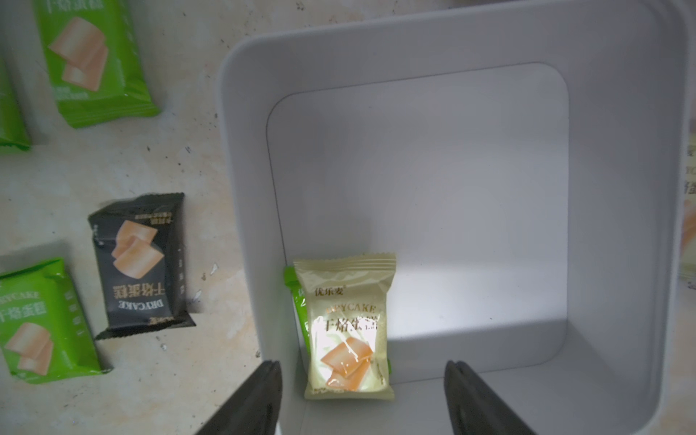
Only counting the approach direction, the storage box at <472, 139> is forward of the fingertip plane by 8.8 cm.
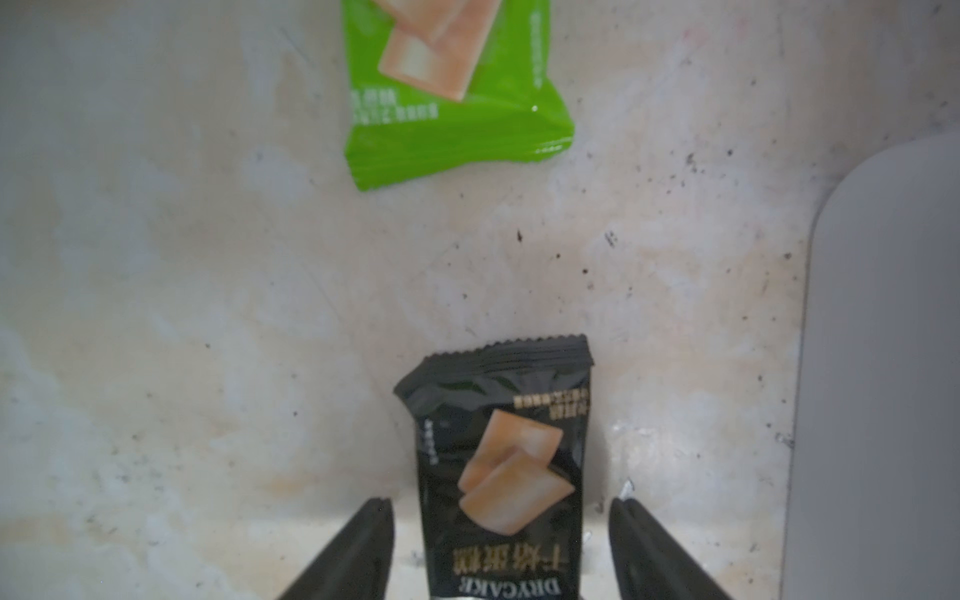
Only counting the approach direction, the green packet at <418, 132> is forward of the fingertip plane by 1.8 cm.
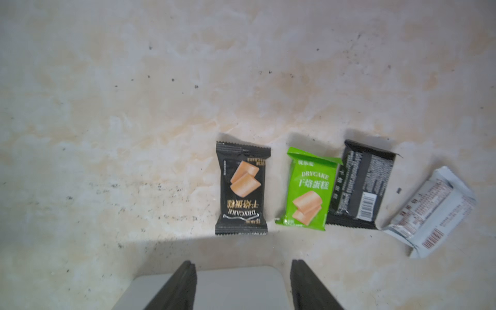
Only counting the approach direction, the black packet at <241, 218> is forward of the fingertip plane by 7.1 cm.
